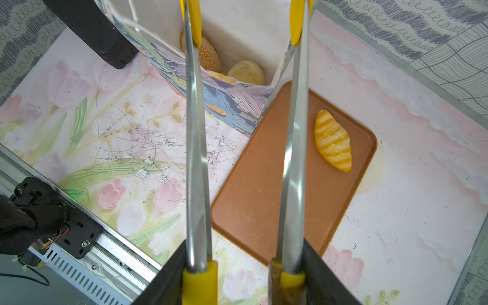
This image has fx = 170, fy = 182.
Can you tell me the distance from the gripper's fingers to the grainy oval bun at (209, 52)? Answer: 0.345 metres from the fingertips.
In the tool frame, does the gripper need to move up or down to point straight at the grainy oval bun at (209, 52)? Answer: Move up.
